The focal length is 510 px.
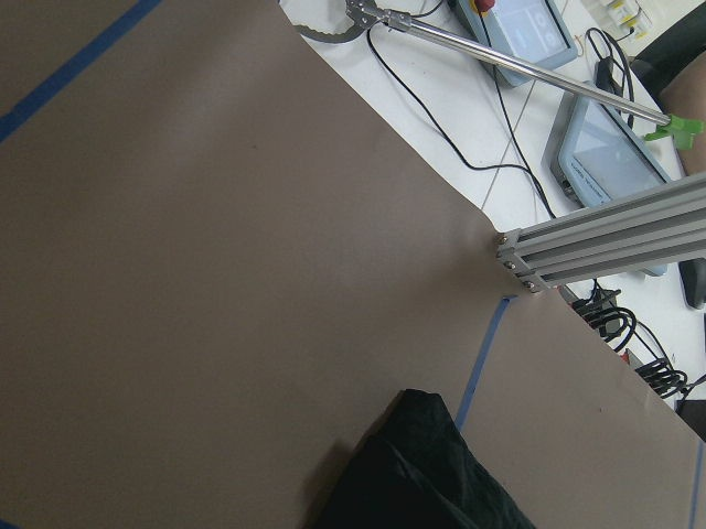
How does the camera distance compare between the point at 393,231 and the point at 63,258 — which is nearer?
the point at 63,258

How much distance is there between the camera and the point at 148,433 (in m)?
0.31

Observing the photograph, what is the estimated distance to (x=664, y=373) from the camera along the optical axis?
29.35 inches

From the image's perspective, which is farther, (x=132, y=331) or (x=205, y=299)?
(x=205, y=299)

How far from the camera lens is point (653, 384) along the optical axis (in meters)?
0.75

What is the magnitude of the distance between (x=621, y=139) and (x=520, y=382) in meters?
0.60

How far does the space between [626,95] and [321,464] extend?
3.041ft

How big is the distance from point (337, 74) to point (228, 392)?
0.937 ft

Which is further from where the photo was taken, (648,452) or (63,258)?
(648,452)

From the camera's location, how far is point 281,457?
35.4 cm

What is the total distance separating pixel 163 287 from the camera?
334mm

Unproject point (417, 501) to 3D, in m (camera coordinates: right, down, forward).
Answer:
(0.045, 0.166, 0.363)

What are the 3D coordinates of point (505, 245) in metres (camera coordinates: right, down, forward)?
(0.151, -0.022, 0.509)

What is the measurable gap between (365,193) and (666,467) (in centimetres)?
51.1

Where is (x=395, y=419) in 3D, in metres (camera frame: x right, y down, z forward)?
(0.033, 0.120, 0.405)

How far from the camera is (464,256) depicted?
1.626 feet

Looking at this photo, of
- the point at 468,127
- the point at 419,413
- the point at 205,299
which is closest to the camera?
the point at 205,299

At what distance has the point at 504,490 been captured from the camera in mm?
458

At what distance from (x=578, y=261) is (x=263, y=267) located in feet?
0.95

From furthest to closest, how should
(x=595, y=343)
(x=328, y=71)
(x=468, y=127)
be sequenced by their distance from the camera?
(x=468, y=127)
(x=595, y=343)
(x=328, y=71)

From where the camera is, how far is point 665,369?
29.82 inches

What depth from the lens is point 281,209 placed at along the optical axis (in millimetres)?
395

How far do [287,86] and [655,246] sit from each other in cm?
32.8
